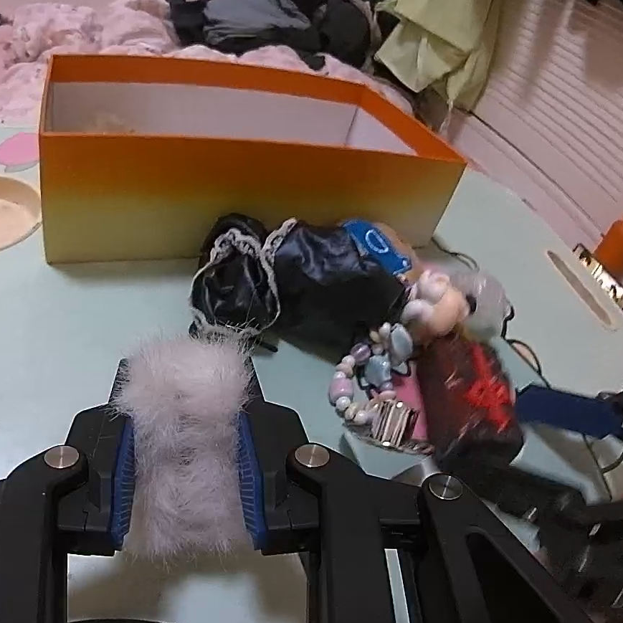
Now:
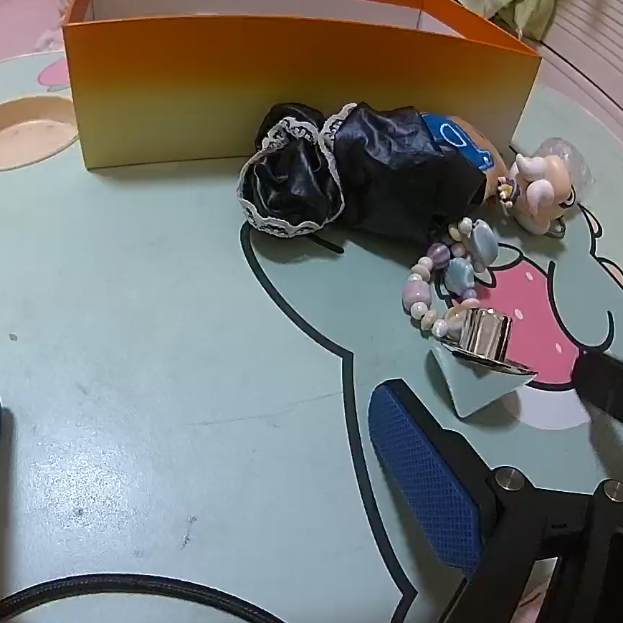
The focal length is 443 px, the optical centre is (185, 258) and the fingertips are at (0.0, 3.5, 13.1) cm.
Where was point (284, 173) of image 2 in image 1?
[229, 284]
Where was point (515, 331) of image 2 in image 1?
[419, 421]
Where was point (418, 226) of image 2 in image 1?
[343, 330]
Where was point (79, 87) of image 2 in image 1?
[48, 192]
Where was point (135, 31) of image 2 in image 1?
[103, 145]
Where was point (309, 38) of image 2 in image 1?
[252, 155]
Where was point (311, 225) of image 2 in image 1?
[251, 331]
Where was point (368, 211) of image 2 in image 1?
[300, 317]
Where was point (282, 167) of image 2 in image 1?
[228, 278]
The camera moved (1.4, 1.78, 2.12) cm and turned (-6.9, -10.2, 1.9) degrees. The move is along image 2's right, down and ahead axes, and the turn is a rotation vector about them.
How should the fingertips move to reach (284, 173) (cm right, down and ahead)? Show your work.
Same point in image 1: (229, 284)
Lens distortion: small
With the camera's turn undone = (229, 284) rotated by (6.9, 10.2, -1.9) degrees = (311, 228)
Parallax in y = 228 - 173 = 55 px
Pixels from centre = 228 - 258 = -30 px
Depth = (focal length * move down - pixels from centre * move ahead) / parallax = (443 * 1.78 - (-30) * 2.12) / 55 = (788.54 - (-63.6)) / 55 = 852.14 / 55 = 15.5 cm
Right of the camera = (x - centre x) * depth / focal length = (284 - 185) * 15.5 / 443 = 3.5 cm
Down from the camera = (y - centre y) * depth / focal length = (173 - 258) * 15.5 / 443 = -3.0 cm
Offset = (right, down, depth) - fingertips = (3.5, -3.0, 15.5) - (0.0, 3.5, 13.1) = (3.5, -6.5, 2.4) cm
Would the fingertips close on that exact spot? no
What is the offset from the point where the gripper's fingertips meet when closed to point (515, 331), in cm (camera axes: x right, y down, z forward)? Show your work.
Same point in image 1: (419, 421)
Lens distortion: too large to triangulate
Depth: about 12.6 cm
Right of the camera: about 12.0 cm
Down from the camera: about 2.7 cm
Offset = (right, down, depth) - fingertips = (12.0, 2.7, 12.6) - (0.0, 3.5, 13.1) = (12.0, -0.8, -0.5) cm
Would the fingertips close on that exact spot? no
